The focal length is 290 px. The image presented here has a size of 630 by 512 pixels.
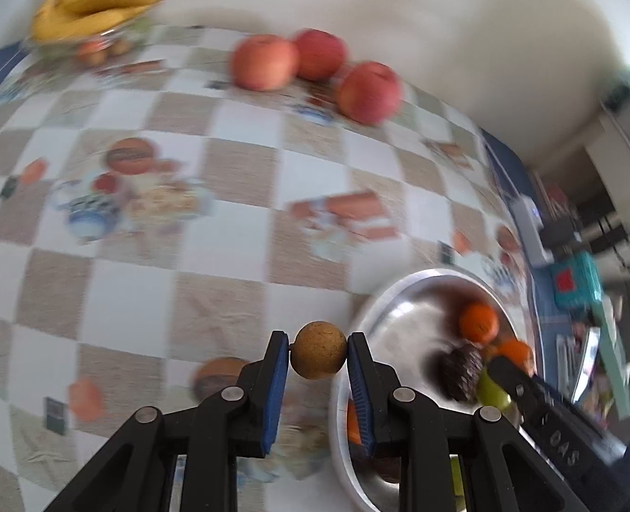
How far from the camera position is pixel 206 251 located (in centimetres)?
20.4

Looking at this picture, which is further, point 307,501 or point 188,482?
point 307,501

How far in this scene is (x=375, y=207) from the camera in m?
0.271

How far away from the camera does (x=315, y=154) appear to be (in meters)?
0.270

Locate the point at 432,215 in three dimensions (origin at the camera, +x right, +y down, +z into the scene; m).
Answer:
(0.130, -0.045, 0.298)

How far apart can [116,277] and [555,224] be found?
0.550m

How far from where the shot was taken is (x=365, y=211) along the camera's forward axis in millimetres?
265

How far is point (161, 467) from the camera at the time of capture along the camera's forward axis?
0.154ft

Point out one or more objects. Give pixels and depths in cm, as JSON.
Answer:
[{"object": "checked tablecloth", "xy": [225, 177], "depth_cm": 22.9}, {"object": "small brown round fruit", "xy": [319, 349], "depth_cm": 11.3}]

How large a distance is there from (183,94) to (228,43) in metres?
0.149

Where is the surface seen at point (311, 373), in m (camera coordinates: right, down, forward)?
(-0.002, 0.049, 0.114)

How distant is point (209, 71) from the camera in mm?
279

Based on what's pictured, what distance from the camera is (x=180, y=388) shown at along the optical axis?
0.529 ft

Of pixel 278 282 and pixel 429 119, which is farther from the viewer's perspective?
pixel 429 119

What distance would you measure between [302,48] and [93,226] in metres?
0.300

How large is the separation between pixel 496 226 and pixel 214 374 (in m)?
0.378

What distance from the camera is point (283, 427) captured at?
17.5 cm

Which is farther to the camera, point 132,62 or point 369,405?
point 132,62
